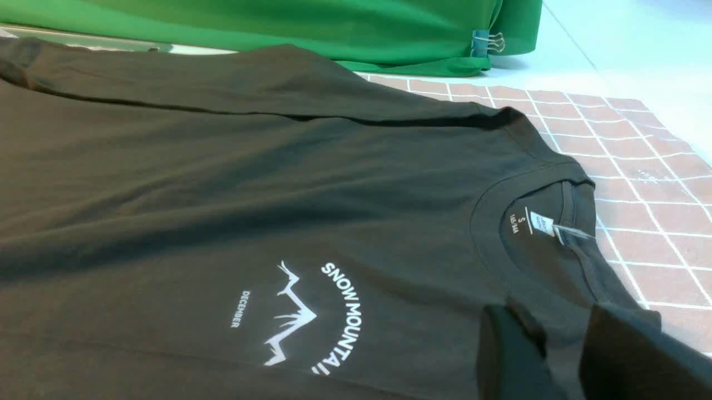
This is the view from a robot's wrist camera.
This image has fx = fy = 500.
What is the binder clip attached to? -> The green fabric
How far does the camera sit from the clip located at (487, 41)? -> Roughly 66.8cm.
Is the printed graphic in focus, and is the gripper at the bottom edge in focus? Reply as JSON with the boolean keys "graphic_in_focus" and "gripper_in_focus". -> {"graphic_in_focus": true, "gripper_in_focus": false}
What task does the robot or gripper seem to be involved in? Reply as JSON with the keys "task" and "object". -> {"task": "handling or folding clothing", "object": "dark shirt"}
